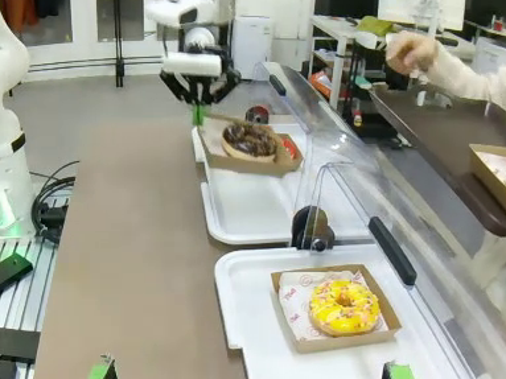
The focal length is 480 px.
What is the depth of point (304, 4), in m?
3.641
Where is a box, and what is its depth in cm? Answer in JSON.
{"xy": [325, 344], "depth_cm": 57.4}
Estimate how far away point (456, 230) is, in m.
2.388
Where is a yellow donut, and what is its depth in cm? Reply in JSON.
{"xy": [342, 307], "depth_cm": 60.3}
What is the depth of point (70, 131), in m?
3.048
